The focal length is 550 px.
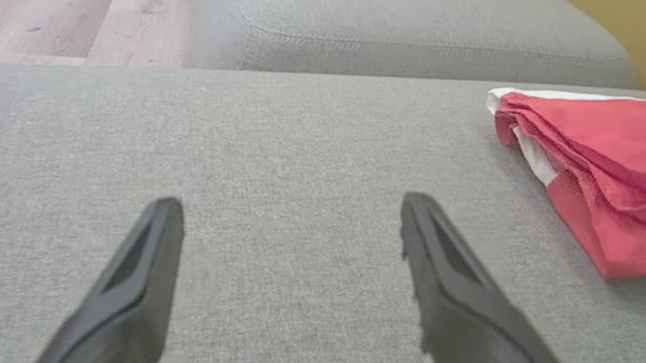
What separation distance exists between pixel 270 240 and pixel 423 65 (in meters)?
0.455

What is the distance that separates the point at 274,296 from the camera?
0.238m

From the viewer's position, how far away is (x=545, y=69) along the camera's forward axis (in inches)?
27.67

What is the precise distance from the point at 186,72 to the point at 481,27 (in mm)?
419

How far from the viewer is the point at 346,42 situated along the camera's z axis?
63.9cm

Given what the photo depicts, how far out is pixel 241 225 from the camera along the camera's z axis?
10.62 inches

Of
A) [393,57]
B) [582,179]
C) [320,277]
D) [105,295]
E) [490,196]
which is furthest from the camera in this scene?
[393,57]

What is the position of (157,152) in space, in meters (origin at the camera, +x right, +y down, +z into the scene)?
(-0.094, -0.017, 0.310)

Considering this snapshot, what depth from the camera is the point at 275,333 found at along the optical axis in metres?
0.224

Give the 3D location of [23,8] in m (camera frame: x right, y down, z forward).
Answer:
(-0.793, -0.459, 1.394)

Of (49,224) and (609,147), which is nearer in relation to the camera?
(49,224)

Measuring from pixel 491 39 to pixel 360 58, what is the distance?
0.173 m

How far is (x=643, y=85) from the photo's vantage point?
79.9cm

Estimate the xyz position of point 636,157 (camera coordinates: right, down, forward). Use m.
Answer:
(0.159, -0.012, 0.289)

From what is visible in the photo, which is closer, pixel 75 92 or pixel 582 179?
pixel 582 179

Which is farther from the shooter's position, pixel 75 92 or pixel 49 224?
pixel 75 92

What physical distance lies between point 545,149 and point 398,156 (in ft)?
0.271

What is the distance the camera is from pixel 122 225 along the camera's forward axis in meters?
0.258

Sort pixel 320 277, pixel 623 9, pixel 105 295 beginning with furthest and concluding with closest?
pixel 623 9, pixel 320 277, pixel 105 295

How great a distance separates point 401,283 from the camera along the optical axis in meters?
0.255

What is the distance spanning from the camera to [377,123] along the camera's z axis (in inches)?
14.84

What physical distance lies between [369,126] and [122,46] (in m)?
1.088

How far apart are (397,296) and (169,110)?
0.199 meters
